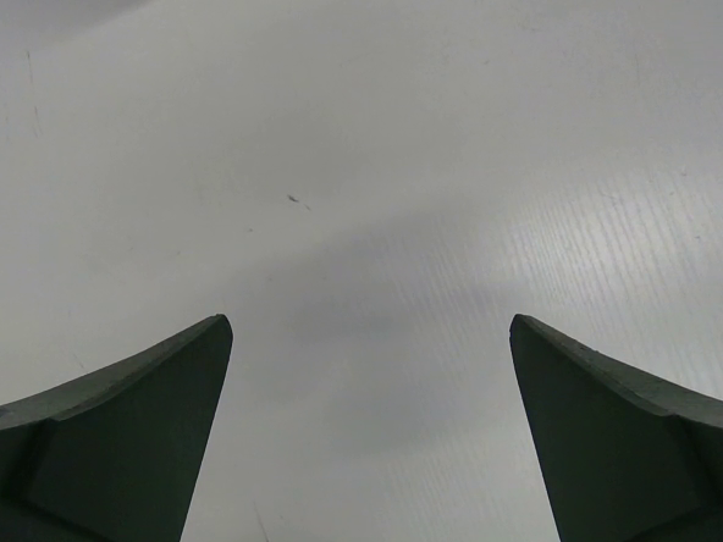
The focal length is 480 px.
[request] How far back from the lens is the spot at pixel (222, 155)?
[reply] 0.298 m.
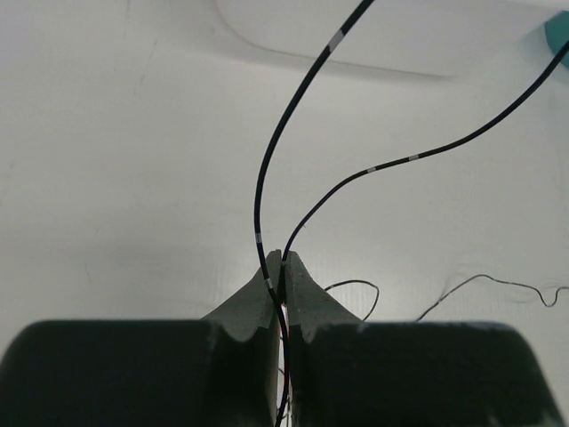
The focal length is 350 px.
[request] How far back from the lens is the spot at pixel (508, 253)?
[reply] 0.363 m.
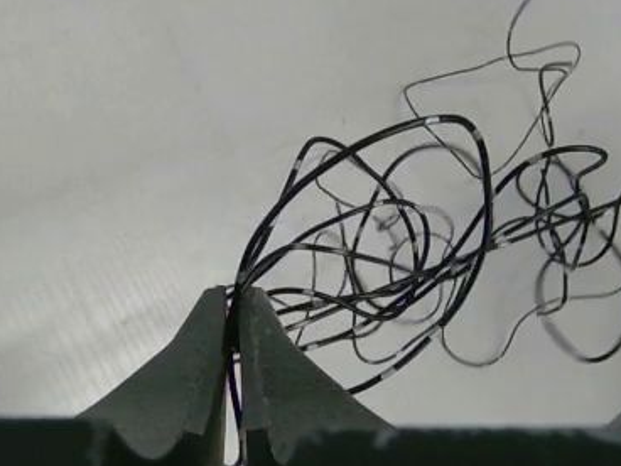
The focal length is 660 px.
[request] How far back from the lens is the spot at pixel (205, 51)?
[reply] 0.368 m.
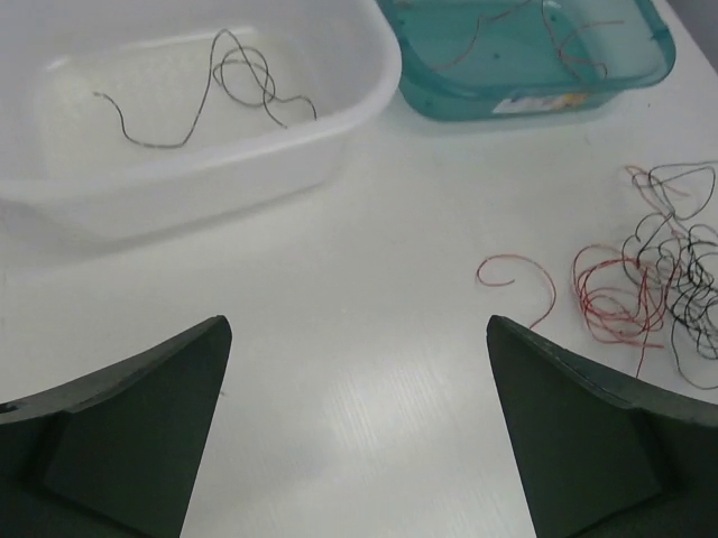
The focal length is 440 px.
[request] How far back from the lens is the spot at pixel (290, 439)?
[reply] 0.389 m.
